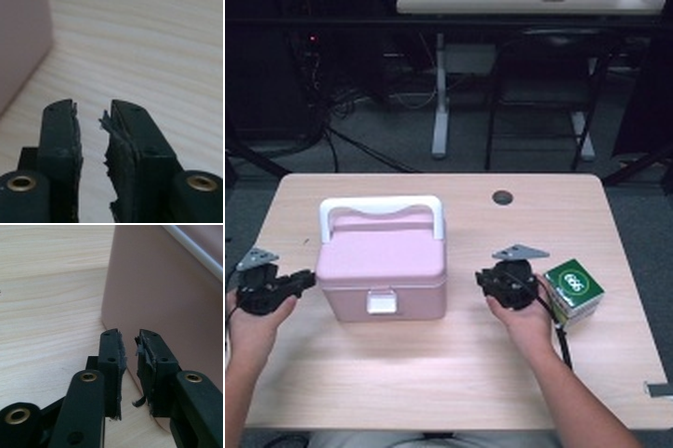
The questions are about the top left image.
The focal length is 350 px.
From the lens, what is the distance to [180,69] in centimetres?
20.4

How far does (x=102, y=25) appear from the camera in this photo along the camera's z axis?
22.6cm

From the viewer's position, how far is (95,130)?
7.14 inches

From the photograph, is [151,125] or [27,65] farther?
[27,65]

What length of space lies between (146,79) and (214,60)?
41mm

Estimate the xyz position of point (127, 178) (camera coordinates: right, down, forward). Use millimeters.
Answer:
(4, 16, 86)

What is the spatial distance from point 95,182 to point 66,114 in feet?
0.236

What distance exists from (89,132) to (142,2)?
106mm

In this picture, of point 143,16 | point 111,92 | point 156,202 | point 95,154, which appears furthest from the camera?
point 143,16

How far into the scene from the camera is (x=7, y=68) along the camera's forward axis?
175 millimetres

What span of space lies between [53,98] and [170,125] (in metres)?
0.064

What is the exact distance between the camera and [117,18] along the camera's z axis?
22.9cm

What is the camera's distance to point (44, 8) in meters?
0.188

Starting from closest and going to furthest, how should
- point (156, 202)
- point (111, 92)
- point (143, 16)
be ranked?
point (156, 202) < point (111, 92) < point (143, 16)

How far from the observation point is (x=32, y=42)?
18.8 cm

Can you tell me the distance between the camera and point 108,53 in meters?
0.212

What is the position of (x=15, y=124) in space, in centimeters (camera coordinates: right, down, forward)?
(-5.2, 0.7, 18.3)

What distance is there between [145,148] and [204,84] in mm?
125

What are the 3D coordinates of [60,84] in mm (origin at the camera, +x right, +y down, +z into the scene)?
(-30, -16, 199)

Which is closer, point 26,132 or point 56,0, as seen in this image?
point 26,132

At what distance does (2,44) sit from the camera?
0.164m

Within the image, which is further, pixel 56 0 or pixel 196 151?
pixel 56 0
